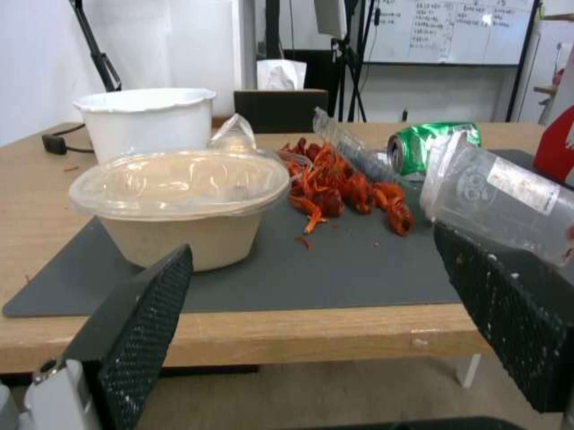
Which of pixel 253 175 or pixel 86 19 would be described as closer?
pixel 253 175

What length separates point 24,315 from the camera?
0.25 m

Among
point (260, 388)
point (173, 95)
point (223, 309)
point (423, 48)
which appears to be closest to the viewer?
point (223, 309)

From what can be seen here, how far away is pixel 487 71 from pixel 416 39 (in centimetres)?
90.3

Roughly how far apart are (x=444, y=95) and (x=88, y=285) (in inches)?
125.23

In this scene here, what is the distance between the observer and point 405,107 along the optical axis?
9.179ft

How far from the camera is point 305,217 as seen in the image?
0.38 m

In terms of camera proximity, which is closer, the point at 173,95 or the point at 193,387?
the point at 173,95

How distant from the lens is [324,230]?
0.36 metres

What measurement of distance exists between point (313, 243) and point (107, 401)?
27.8 cm

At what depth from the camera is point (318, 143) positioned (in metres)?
0.68

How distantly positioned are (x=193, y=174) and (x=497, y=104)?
3440 mm

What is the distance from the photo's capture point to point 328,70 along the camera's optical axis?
2510 mm

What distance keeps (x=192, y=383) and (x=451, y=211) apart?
1.09 m

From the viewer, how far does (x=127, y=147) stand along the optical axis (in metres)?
0.44

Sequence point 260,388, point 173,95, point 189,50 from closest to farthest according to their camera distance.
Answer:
1. point 173,95
2. point 189,50
3. point 260,388

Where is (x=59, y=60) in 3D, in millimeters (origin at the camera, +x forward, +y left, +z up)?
(746, 588, 307)

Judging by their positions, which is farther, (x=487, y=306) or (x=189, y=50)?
(x=189, y=50)

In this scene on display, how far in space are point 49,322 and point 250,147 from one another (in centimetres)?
29.3

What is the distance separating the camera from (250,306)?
0.26 metres

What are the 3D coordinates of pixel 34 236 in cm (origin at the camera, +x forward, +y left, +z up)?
(35.0, 30.6, -1.7)

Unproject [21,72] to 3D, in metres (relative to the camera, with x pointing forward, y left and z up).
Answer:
(0.747, 0.686, 0.284)

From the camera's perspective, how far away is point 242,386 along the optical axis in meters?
1.11
